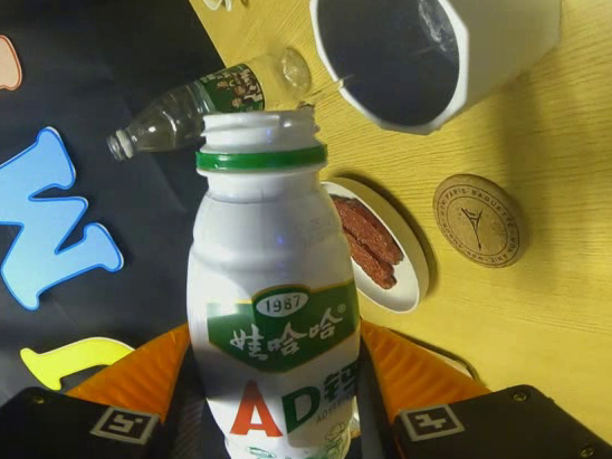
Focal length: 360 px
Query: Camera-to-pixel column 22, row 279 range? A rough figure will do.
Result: About 0.53 m
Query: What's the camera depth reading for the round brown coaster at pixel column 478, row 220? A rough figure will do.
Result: About 0.28 m
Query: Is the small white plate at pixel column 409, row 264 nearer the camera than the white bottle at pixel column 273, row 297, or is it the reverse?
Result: The white bottle
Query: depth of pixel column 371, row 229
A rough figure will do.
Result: About 0.41 m
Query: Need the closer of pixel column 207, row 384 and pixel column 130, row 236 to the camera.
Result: Pixel column 207, row 384
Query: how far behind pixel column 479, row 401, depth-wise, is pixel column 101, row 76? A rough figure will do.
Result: About 0.50 m
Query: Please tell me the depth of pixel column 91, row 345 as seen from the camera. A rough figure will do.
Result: About 0.57 m
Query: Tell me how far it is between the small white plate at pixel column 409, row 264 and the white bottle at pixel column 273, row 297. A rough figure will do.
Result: About 0.30 m
